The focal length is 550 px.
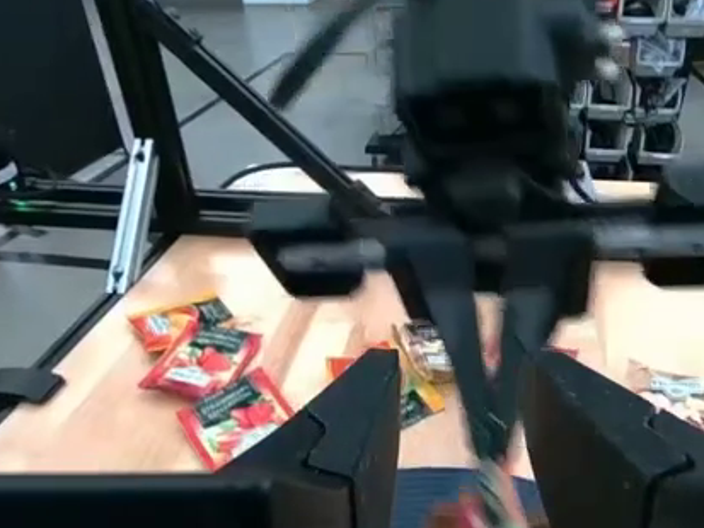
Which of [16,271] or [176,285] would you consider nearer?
[176,285]

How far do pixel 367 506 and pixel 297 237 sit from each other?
0.478ft

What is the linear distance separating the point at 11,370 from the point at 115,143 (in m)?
2.870

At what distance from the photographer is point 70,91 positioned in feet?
8.881

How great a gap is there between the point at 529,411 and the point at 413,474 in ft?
0.863

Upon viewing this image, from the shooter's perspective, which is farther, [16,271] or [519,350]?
[16,271]

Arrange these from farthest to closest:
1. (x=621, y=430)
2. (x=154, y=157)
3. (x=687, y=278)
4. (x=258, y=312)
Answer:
1. (x=154, y=157)
2. (x=258, y=312)
3. (x=687, y=278)
4. (x=621, y=430)

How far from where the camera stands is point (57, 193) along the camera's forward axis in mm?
671

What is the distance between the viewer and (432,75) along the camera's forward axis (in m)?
0.158

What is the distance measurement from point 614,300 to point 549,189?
1.027ft

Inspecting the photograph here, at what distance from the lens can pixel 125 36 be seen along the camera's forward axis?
502 mm

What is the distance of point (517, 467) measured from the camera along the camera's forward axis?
32.9cm

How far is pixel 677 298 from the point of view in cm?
44.9

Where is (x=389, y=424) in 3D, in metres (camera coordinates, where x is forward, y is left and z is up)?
(0.084, -0.006, -0.025)

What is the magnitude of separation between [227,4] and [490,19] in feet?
18.183

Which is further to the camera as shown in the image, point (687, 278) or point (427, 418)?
point (427, 418)

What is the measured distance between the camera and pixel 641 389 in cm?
35.3

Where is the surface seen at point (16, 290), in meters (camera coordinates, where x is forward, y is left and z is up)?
(2.086, 1.196, -0.095)

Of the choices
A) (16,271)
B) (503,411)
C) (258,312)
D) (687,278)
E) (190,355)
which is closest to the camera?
(503,411)

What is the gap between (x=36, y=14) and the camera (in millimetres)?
2489

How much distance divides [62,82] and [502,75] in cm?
294.8

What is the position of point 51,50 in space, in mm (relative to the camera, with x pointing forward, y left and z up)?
(2582, 1330, 955)

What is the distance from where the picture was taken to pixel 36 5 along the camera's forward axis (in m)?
2.486
